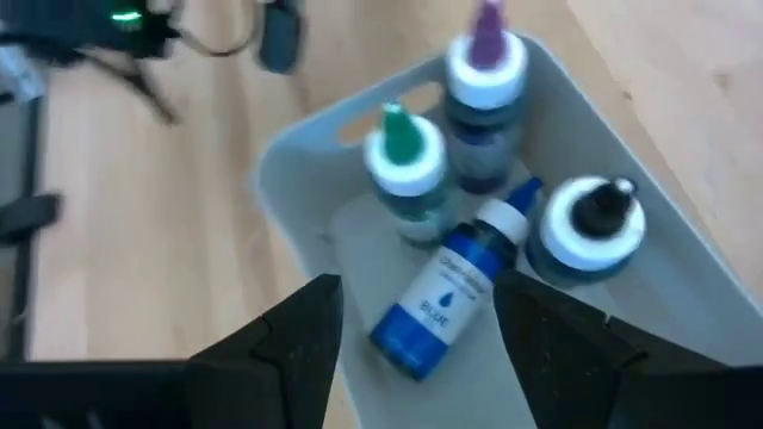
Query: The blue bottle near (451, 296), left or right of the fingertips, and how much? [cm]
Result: Right: 2.0 centimeters
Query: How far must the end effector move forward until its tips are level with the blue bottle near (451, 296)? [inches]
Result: 2.1 inches
